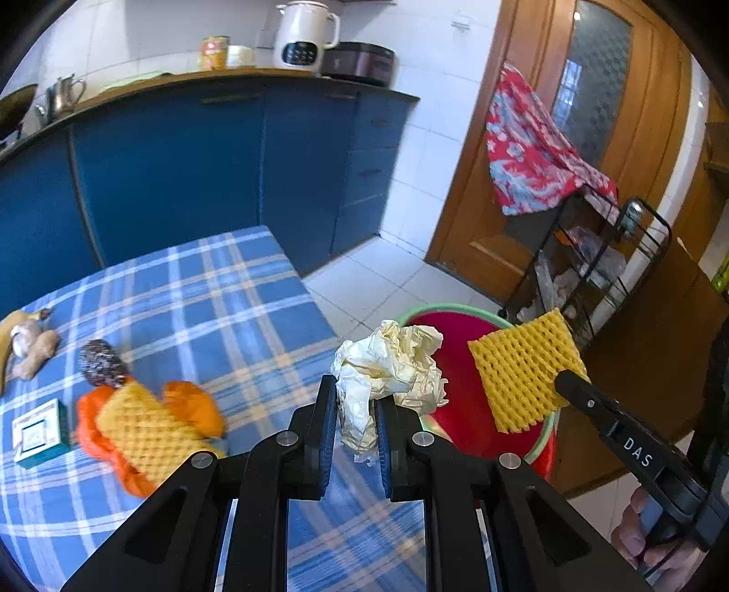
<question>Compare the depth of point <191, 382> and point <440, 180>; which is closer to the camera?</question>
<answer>point <191, 382></answer>
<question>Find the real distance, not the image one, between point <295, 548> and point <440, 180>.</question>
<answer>1.342 m</answer>
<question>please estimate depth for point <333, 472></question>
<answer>0.185 m</answer>
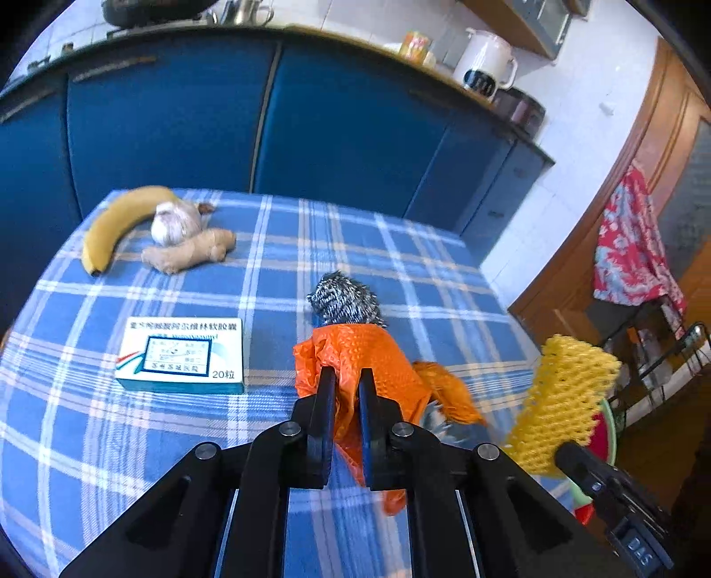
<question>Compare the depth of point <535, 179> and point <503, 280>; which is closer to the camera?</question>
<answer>point <535, 179></answer>
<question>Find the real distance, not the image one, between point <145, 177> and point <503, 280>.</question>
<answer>1.557 m</answer>
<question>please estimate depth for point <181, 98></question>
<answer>0.291 m</answer>
